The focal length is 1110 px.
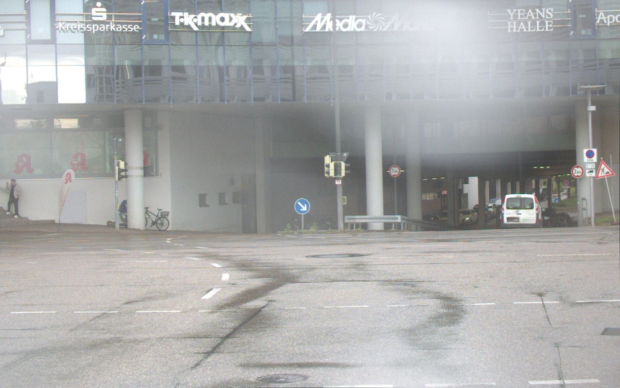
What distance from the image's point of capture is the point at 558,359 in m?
8.43

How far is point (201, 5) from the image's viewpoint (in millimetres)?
49979

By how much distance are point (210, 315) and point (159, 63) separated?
36540 millimetres

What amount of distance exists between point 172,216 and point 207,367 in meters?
45.0

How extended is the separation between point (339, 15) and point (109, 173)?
13.1 m

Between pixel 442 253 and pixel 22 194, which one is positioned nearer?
pixel 442 253

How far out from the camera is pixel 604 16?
4958cm

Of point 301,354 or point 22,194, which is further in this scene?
point 22,194

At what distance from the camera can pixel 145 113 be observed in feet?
165

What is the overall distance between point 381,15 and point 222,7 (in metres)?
7.17

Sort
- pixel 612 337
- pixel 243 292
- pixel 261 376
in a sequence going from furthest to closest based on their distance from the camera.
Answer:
pixel 243 292
pixel 612 337
pixel 261 376

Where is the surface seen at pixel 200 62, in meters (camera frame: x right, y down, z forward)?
(-4.68, -5.52, 48.16)

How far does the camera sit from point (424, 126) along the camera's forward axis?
6005 cm

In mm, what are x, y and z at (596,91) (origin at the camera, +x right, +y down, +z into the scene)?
(12377, -4167, 47380)

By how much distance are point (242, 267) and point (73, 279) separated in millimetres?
3487

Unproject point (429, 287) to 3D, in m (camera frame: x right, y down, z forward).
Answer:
(1.59, 1.27, 14.44)

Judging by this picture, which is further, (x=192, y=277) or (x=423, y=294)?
(x=192, y=277)

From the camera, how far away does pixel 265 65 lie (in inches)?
1925

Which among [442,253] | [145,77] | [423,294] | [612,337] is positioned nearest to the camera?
[612,337]

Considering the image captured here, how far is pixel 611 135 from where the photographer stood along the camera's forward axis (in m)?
57.1

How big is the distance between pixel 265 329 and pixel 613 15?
4217 cm

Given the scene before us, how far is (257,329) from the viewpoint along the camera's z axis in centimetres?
1047

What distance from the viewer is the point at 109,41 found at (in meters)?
47.1
